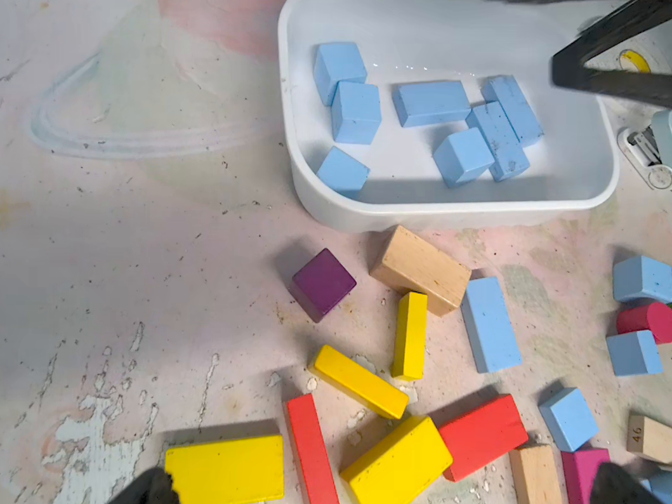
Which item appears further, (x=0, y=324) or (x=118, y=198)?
(x=118, y=198)

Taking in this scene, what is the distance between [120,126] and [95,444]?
0.182m

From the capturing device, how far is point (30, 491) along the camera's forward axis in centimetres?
23.7

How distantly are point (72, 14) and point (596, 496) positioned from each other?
0.391m

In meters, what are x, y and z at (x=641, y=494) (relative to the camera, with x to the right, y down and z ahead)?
(0.056, 0.042, 0.075)

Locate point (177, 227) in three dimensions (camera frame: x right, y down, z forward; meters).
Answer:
(-0.100, -0.015, 0.287)

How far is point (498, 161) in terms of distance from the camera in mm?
336

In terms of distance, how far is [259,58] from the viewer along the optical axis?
0.335m

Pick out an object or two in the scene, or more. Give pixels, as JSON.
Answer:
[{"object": "white tray", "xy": [443, 215]}]

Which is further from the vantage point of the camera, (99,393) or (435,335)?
(435,335)

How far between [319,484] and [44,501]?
137mm

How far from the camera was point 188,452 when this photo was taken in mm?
241

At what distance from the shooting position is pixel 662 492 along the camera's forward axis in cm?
27.3

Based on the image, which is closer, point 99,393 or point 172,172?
point 99,393

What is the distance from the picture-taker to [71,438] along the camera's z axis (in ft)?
0.807

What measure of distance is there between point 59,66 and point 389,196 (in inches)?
9.44

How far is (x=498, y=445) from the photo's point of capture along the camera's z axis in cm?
27.0

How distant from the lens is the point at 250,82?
32.8cm
